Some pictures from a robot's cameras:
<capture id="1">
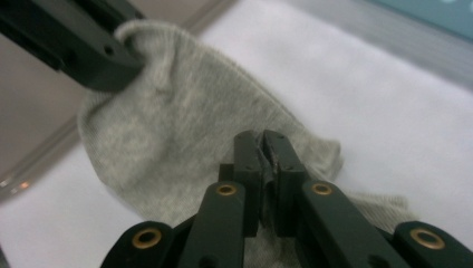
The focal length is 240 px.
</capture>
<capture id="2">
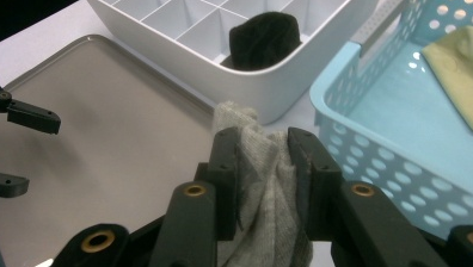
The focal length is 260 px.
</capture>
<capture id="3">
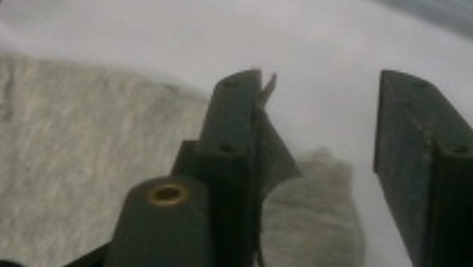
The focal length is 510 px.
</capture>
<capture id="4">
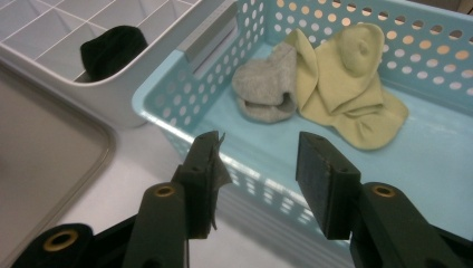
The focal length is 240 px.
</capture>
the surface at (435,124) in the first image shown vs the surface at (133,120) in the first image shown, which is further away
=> Looks like the surface at (435,124) in the first image shown.
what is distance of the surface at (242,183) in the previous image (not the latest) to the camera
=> Approximately 75 millimetres.
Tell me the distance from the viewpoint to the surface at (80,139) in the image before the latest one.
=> About 184 millimetres from the camera.
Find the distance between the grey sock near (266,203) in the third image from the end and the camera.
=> That's 85 millimetres.
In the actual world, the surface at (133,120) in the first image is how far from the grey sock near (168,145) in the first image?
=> roughly 16 millimetres
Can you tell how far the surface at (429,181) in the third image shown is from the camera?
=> The camera is 74 millimetres from the surface at (429,181) in the third image shown.
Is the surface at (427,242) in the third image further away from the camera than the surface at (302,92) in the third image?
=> No.
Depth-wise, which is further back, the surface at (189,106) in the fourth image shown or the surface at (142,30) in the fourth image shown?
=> Looks like the surface at (142,30) in the fourth image shown.
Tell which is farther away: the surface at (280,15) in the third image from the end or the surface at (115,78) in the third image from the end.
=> That would be the surface at (115,78) in the third image from the end.
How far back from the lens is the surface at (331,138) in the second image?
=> Its depth is about 178 millimetres.
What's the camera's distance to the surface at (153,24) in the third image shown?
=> It's 204 millimetres away.
